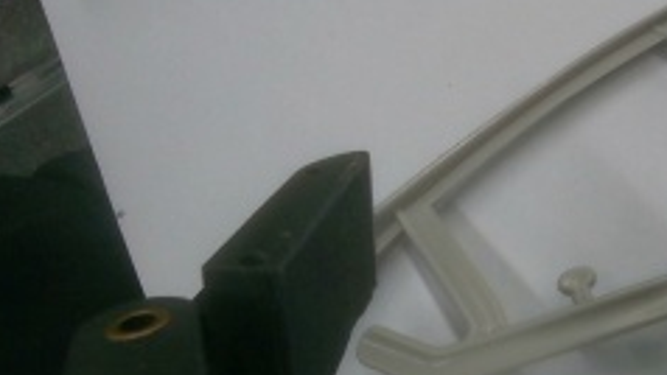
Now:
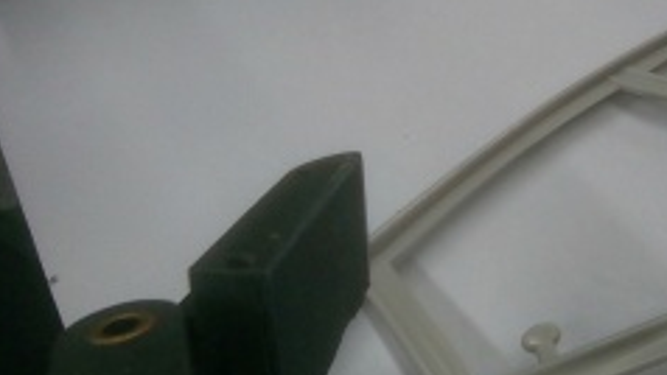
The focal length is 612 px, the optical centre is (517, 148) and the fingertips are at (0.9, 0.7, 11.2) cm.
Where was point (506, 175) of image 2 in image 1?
[546, 124]
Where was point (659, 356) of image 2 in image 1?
out of view
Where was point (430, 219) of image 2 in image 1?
[470, 165]
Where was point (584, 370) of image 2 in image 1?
[616, 314]
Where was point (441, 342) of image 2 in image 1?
[479, 282]
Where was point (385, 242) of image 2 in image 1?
[423, 187]
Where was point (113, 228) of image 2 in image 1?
[174, 168]
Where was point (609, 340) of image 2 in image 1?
[640, 286]
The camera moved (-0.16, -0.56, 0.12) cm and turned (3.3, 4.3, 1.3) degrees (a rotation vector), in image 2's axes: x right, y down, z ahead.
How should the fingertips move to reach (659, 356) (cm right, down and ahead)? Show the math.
In image 1: out of view, so can't triangulate
Depth by eye ≈ 16.0 cm
Right of the camera = (x - centre x) × depth / focal length = (659 - 517) × 16.0 / 612 = 3.7 cm
Down from the camera = (y - centre y) × depth / focal length = (356 - 148) × 16.0 / 612 = 5.4 cm
From the fingertips = (right, down, depth) - fingertips = (3.7, 5.4, 16.0) - (0.9, 0.7, 11.2) = (2.8, 4.7, 4.8) cm
Between the fingers? no
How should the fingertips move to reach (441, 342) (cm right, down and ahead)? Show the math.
In image 1: (479, 282)
Lens distortion: small
With the camera's turn undone = (479, 282) rotated by (-3.3, -4.3, -1.3) degrees = (435, 322)
Shift in y = 322 - 342 = -20 px
Pixels from centre = 322 - 148 = 174 px
Depth = (focal length × move down - pixels from centre × move ahead) / shift = (612 × (-0.56) - 174 × 0.12) / (-20) = (-342.72 - 20.88) / (-20) = -363.6 / (-20) = 18.2 cm
Right of the camera = (x - centre x) × depth / focal length = (441 - 517) × 18.2 / 612 = -2.3 cm
Down from the camera = (y - centre y) × depth / focal length = (342 - 148) × 18.2 / 612 = 5.8 cm
From the fingertips = (right, down, depth) - fingertips = (-2.3, 5.8, 18.2) - (0.9, 0.7, 11.2) = (-3.2, 5.1, 7.0) cm
Between the fingers? no
